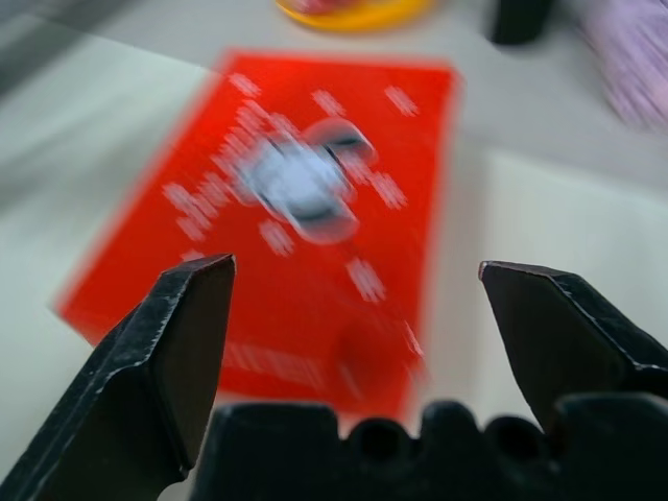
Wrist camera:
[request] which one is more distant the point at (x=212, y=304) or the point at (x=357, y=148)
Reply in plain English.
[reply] That's the point at (x=357, y=148).
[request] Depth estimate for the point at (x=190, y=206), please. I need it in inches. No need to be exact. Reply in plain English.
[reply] 8 inches, roughly.
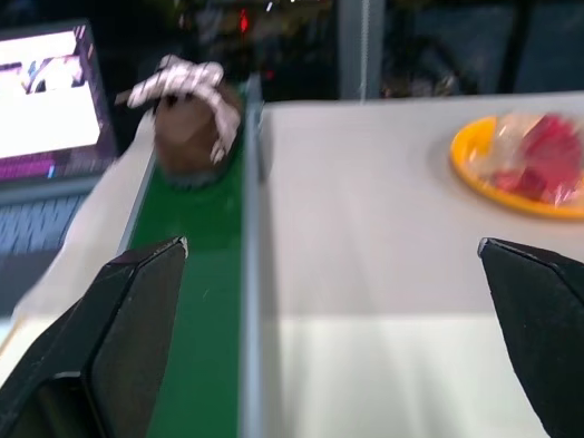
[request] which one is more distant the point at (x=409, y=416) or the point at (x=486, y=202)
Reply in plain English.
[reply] That's the point at (x=486, y=202).
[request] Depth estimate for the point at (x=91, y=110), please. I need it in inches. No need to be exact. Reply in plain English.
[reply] 22 inches, roughly.
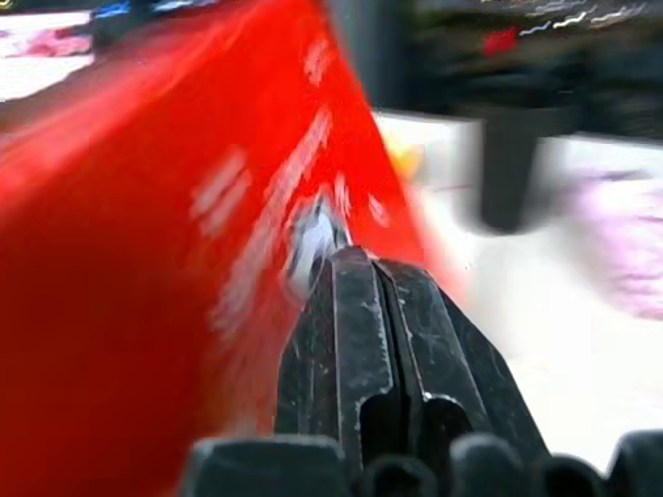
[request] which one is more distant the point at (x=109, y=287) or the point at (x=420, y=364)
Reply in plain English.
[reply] That's the point at (x=109, y=287).
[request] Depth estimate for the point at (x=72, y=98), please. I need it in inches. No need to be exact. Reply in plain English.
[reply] 5 inches, roughly.
